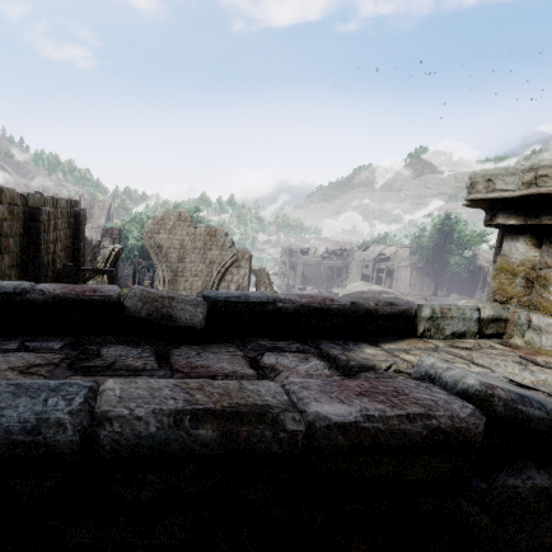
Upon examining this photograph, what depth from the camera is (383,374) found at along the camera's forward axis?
2335 mm

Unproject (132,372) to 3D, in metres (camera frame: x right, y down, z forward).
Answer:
(-0.72, 0.48, 1.95)

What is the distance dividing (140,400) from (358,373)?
151 centimetres

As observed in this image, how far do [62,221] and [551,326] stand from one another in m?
15.7

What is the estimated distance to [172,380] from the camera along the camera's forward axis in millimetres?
1213

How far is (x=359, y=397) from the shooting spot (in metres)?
1.25

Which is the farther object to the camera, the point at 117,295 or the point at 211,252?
the point at 211,252

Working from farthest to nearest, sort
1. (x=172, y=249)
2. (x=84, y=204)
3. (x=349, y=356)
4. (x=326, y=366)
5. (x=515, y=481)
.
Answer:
(x=84, y=204), (x=172, y=249), (x=349, y=356), (x=326, y=366), (x=515, y=481)

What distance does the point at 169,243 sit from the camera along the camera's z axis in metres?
22.1

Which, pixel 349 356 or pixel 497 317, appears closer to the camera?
pixel 349 356

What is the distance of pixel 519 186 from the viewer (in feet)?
10.5

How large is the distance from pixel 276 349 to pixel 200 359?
56 cm

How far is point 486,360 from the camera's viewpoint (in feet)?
9.37

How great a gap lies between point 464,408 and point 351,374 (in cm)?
102

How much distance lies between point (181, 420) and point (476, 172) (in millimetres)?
3384

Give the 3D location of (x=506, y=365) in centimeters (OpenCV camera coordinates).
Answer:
(147, 58, 278)

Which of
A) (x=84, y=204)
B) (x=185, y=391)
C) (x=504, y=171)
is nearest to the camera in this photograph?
(x=185, y=391)

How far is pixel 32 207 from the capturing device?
37.0 ft

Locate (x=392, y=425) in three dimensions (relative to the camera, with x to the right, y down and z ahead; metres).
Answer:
(0.32, 0.42, 1.17)

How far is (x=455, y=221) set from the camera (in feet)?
210

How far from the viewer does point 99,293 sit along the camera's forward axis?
257 centimetres

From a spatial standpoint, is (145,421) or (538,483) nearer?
(145,421)

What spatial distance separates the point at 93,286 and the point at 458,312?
9.16 feet
